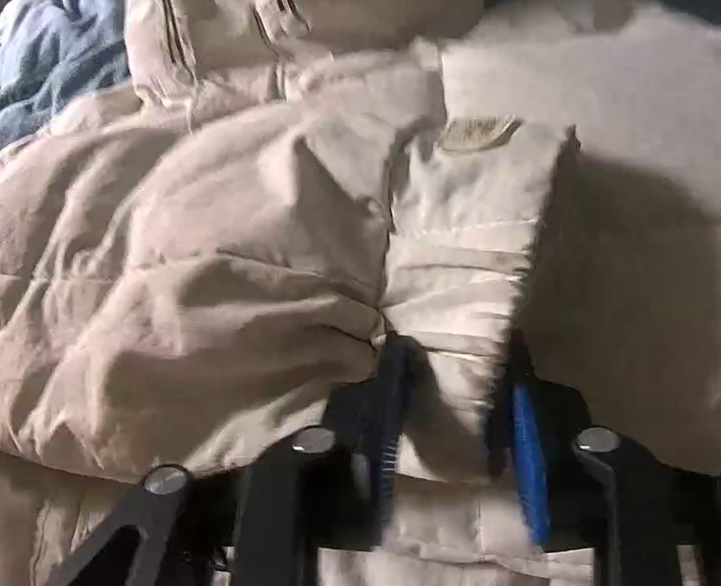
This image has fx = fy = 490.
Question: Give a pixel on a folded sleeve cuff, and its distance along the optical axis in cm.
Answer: (458, 282), 11.6 cm

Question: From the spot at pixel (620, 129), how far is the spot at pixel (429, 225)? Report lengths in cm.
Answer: 7.8 cm

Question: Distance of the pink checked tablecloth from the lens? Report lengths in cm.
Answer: Not visible

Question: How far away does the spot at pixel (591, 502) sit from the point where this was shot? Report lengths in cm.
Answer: 6.9 cm

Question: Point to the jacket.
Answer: (178, 282)

